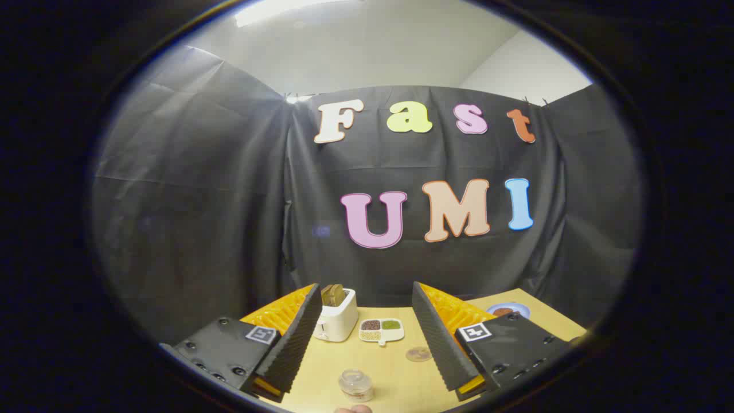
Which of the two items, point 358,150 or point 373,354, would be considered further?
point 358,150

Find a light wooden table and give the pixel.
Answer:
[396, 376]

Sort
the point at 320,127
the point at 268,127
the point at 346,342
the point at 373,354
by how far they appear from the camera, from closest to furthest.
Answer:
1. the point at 373,354
2. the point at 346,342
3. the point at 268,127
4. the point at 320,127

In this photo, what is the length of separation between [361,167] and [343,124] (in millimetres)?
322

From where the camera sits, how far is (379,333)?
0.505 m

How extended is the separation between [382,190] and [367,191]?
67 mm

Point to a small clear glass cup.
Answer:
[355, 384]

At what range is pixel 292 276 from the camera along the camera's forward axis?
84.9cm

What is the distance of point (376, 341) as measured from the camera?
0.463 metres

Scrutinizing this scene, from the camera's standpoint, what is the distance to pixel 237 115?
566 mm

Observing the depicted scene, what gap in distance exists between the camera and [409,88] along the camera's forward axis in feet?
2.940

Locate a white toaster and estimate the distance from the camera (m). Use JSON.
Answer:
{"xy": [337, 319], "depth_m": 0.450}

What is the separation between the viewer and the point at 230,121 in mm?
534

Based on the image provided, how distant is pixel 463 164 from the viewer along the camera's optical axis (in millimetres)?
837

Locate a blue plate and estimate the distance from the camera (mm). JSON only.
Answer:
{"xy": [507, 310], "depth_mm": 501}

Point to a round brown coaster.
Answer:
(418, 354)

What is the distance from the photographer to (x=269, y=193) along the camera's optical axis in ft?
2.617

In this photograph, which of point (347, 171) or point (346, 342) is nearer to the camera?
point (346, 342)

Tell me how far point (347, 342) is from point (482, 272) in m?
0.725

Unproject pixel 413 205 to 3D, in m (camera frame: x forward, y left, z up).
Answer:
(0.848, -0.190, 0.044)

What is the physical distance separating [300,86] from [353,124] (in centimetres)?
71.0

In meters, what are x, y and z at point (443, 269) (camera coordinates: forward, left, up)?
(0.812, -0.340, -0.307)
